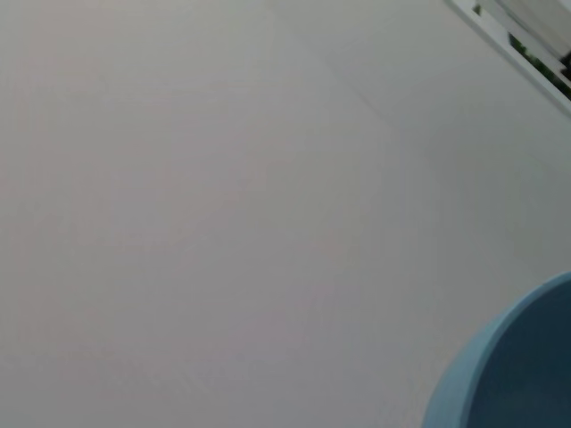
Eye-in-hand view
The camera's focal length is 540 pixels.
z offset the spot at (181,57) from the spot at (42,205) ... 18.6 centimeters
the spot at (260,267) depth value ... 49.3 centimeters
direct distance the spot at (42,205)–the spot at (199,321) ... 15.7 centimeters
